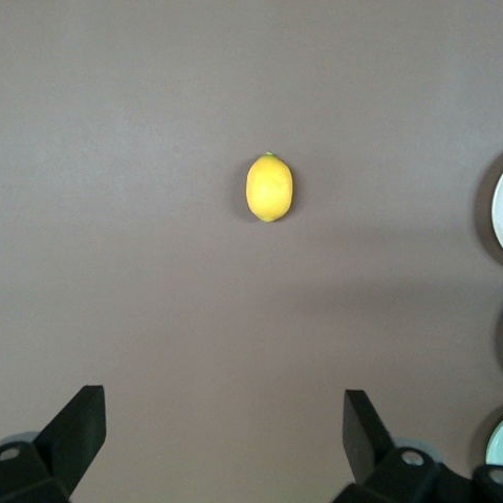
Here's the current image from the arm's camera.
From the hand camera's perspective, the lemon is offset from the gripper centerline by 11.6 centimetres up.
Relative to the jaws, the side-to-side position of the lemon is 3.5 centimetres to the right.
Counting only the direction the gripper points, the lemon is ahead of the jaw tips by 37.5 centimetres.
